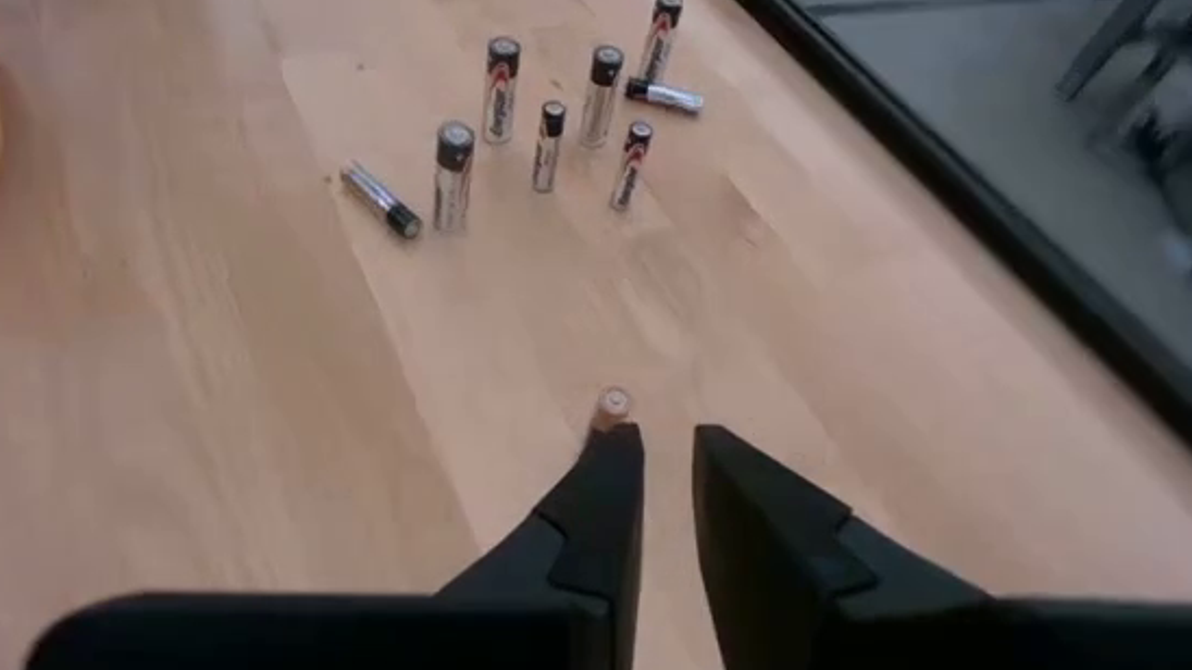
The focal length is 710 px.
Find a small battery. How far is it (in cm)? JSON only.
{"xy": [607, 59], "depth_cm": 31.5}
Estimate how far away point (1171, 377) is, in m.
0.31
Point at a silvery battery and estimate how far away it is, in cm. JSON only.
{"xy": [671, 3], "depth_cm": 35.9}
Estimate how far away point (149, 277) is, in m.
0.26
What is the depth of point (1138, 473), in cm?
29.5
